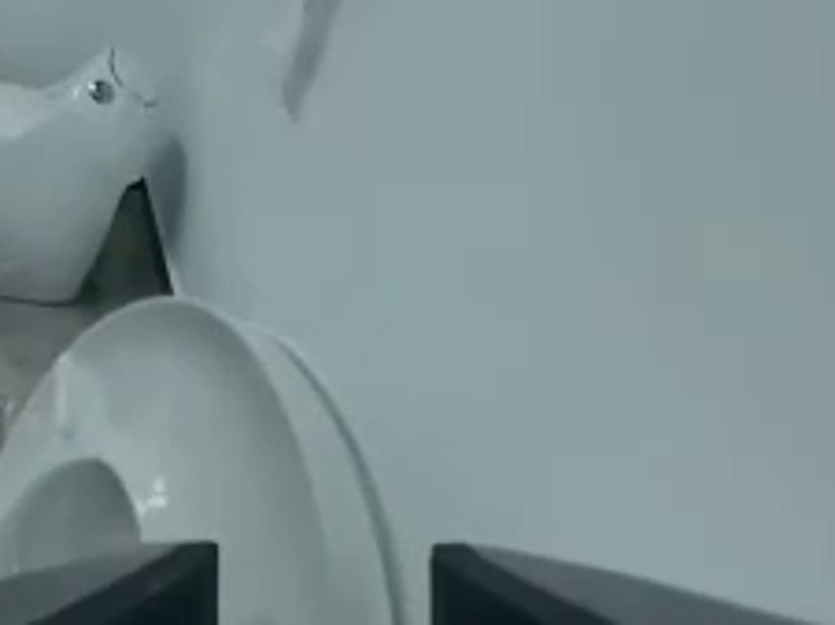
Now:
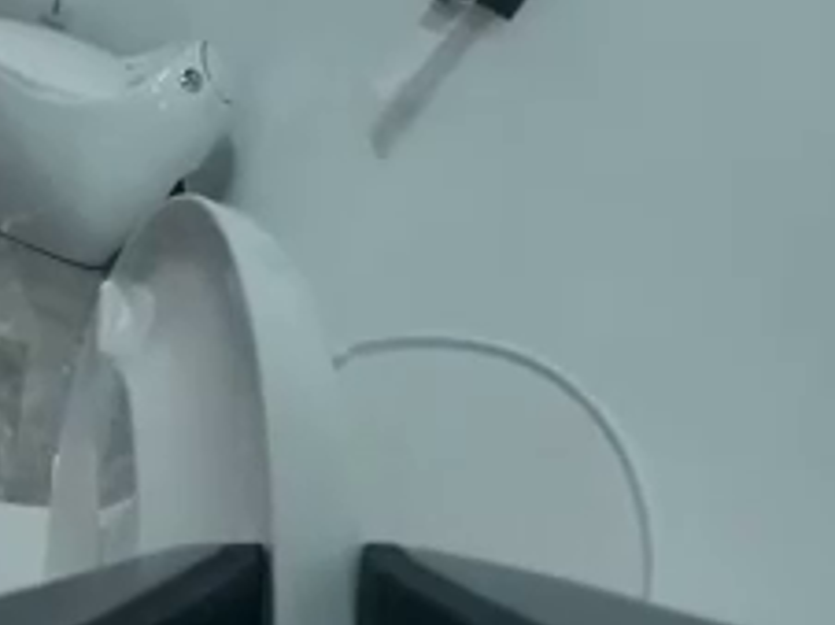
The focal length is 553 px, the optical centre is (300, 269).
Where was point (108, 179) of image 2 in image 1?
[53, 212]
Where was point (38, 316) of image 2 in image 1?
[14, 366]
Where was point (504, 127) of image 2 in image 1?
[395, 48]
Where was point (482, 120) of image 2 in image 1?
[374, 47]
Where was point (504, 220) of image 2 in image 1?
[412, 153]
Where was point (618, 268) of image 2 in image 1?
[538, 177]
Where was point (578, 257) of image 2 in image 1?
[492, 175]
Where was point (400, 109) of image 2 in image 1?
[303, 62]
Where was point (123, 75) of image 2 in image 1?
[45, 105]
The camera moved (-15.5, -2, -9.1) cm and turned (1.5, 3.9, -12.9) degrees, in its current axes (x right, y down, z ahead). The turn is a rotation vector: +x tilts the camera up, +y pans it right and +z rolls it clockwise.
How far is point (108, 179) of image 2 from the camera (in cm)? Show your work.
Match in image 1: (53, 212)
Lens distortion: too large to triangulate
Depth ≈ 123.3 cm
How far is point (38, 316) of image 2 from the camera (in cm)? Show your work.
Match in image 1: (14, 366)
Lens distortion: too large to triangulate
Depth ≈ 119.9 cm
